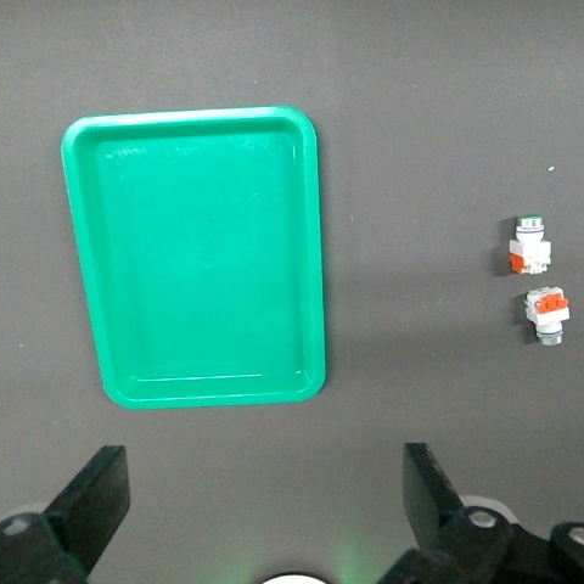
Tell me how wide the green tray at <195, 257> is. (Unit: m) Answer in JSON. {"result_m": 0.265}
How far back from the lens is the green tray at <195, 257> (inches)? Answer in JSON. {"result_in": 21.3}
